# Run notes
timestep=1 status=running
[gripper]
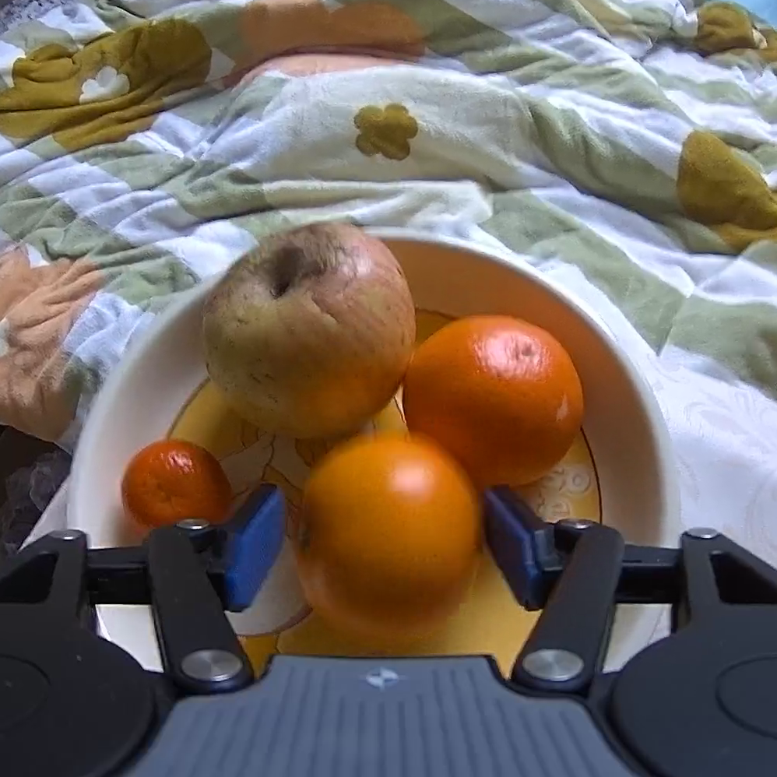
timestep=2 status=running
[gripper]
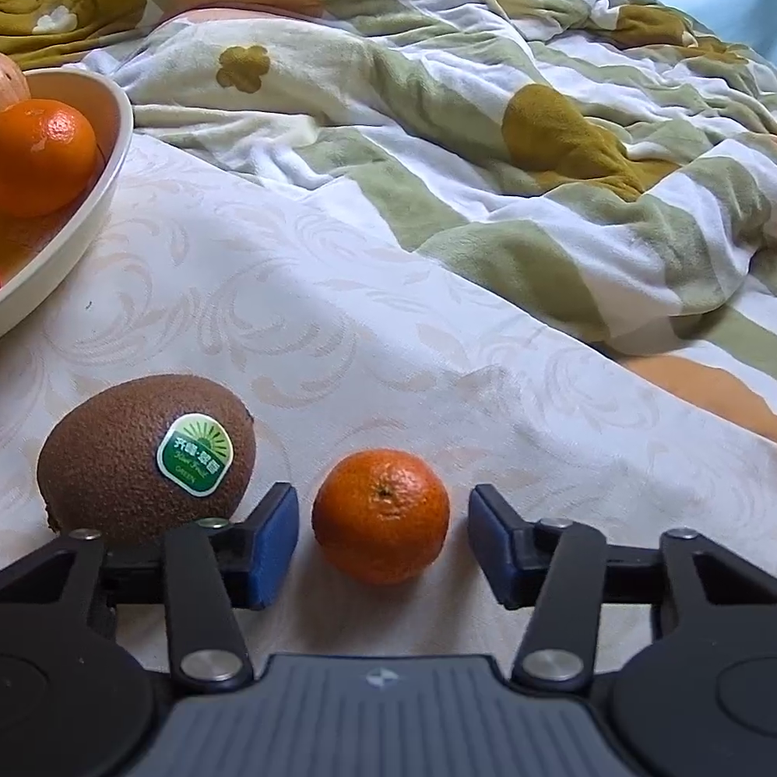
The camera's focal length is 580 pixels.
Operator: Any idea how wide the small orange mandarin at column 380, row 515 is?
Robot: 3.4 centimetres
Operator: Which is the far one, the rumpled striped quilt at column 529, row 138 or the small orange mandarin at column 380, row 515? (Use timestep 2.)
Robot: the rumpled striped quilt
